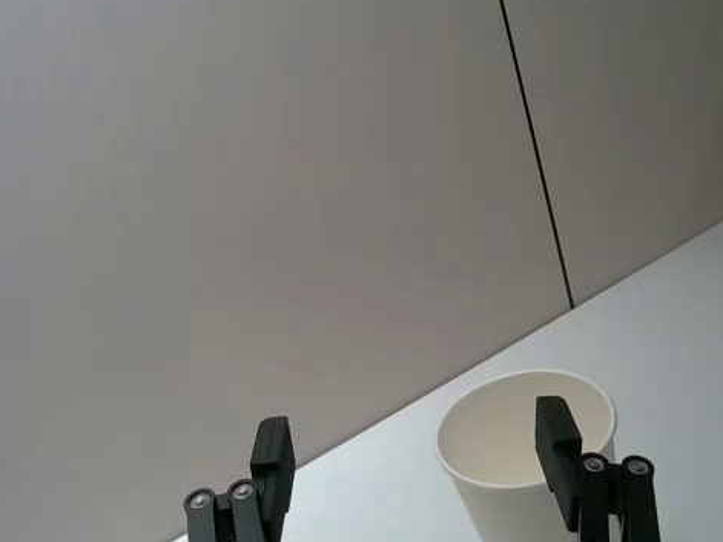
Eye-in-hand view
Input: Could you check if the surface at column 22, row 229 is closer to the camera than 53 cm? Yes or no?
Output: Yes.
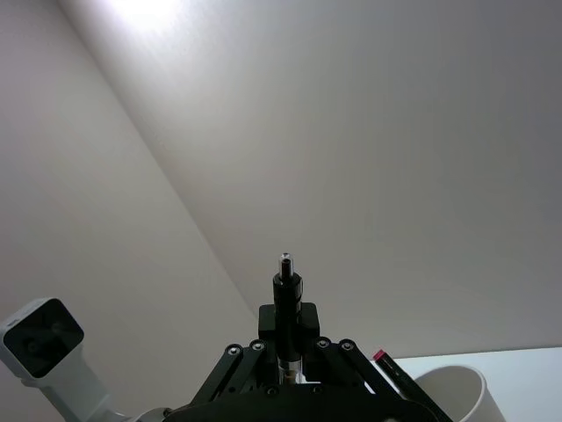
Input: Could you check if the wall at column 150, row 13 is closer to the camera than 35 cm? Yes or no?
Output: No.
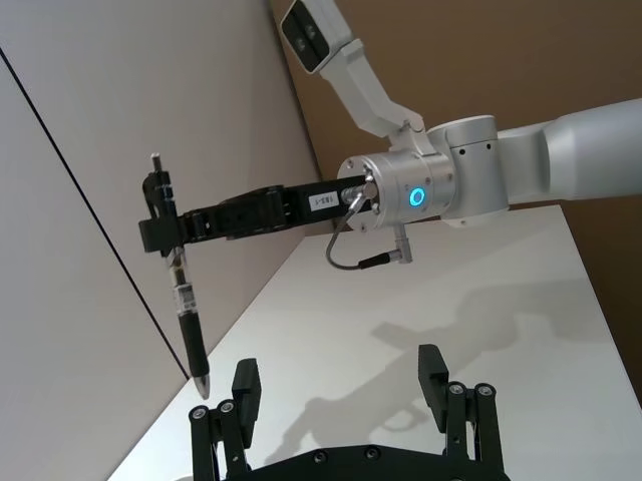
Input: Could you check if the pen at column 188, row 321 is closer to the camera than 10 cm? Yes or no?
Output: No.
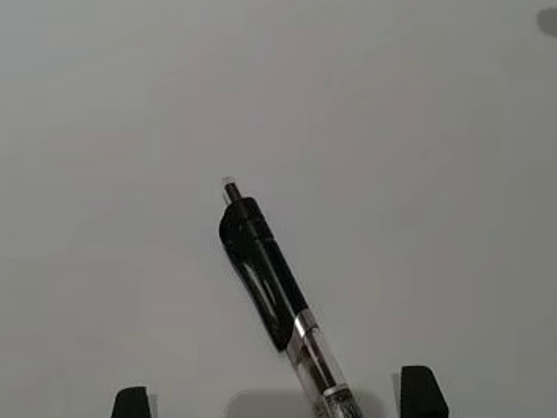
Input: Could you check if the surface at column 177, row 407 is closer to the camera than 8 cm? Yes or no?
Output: No.
